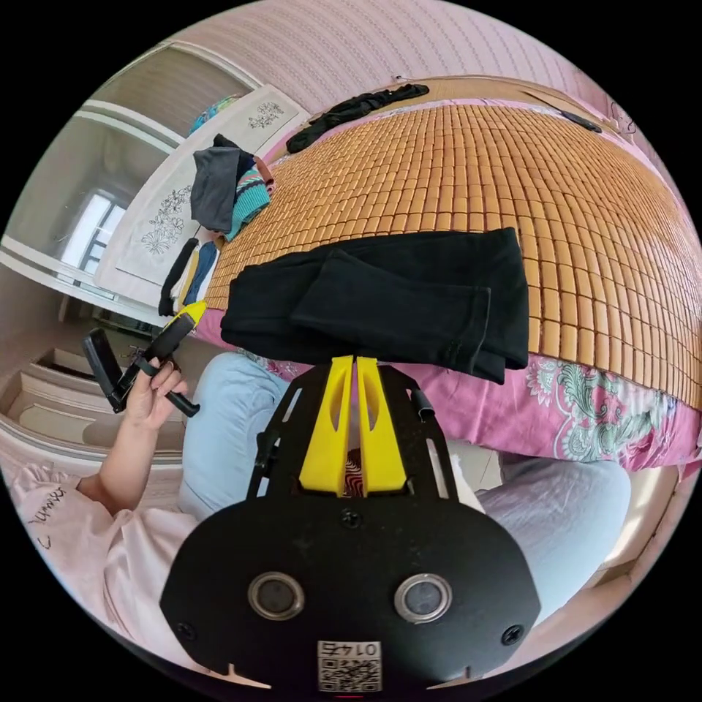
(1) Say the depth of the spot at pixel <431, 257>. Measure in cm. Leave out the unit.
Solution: 20.3
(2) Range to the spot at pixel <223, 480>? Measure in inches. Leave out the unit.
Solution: 8.4
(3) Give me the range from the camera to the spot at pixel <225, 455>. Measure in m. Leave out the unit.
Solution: 0.240
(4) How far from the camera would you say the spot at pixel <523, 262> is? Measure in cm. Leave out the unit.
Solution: 16.9
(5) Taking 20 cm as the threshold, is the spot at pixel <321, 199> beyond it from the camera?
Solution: Yes.
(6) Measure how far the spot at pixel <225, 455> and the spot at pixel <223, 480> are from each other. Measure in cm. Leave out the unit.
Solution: 3.7
